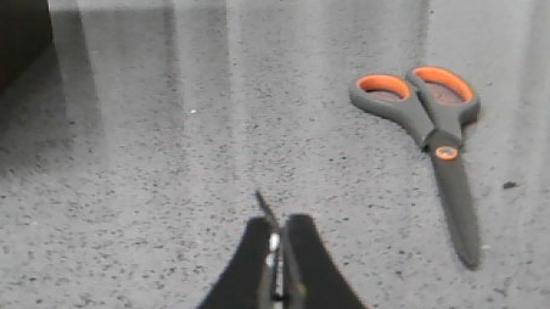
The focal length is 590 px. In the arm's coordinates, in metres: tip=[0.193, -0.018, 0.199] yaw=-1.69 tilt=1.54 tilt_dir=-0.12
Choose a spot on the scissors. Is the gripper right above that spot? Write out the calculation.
Scissors: pixel (437, 142)
Where the gripper would land: below the picture
Error right in the picture: about 0.077 m
Error up in the picture: about 0.186 m
Picture right, in the arm's axes = (cos(yaw), sin(yaw)) = (cos(-1.69), sin(-1.69)) = (-0.119, -0.993)
Picture up, in the arm's axes = (-sin(yaw), cos(yaw)) = (0.993, -0.119)
Move = error right * picture right + error up * picture up = 0.077 * (-0.119, -0.993) + 0.186 * (0.993, -0.119) = (0.176, -0.099) m
New position = tip + move = (0.193, -0.018) + (0.176, -0.099) = (0.369, -0.117) m
Length of the move = sqrt(0.176^2 + (-0.099)^2) = 0.202 m
Lined up (within 0.02 m)? 0.202 >= 0.02, so no
